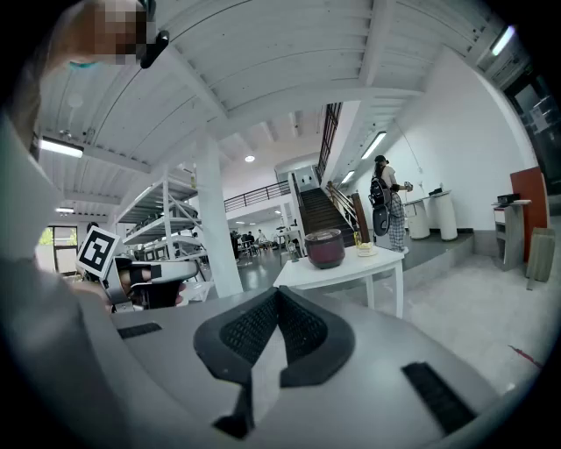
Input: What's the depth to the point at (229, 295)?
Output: 4.7 feet
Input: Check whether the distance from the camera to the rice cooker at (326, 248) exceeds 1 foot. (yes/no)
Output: Yes
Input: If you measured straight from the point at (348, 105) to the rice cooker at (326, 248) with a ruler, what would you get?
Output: 8.4 feet
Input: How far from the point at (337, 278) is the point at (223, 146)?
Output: 26.4 feet
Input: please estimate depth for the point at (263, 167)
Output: 26.0 feet
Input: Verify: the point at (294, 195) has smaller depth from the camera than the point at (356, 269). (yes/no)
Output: No
